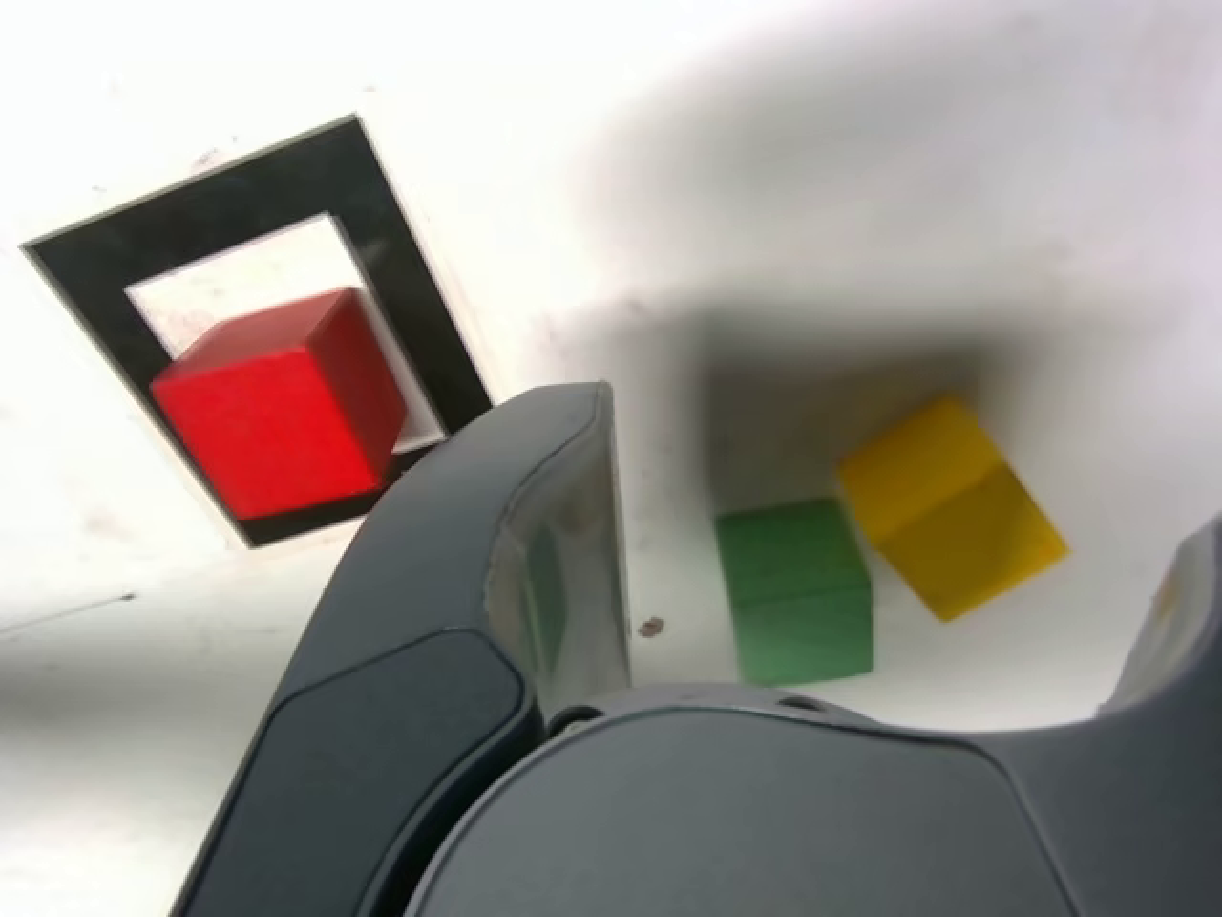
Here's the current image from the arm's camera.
From the camera's point of view, which is nearer: the red cube at (x=287, y=405) or the green cube at (x=795, y=572)?
The red cube.
Width across the green cube at (x=795, y=572), please.
3.8 cm.
How much is the width of the yellow cube at (x=936, y=495)?
3.8 cm.
how big is the green cube at (x=795, y=572) lengthwise
5.4 cm.
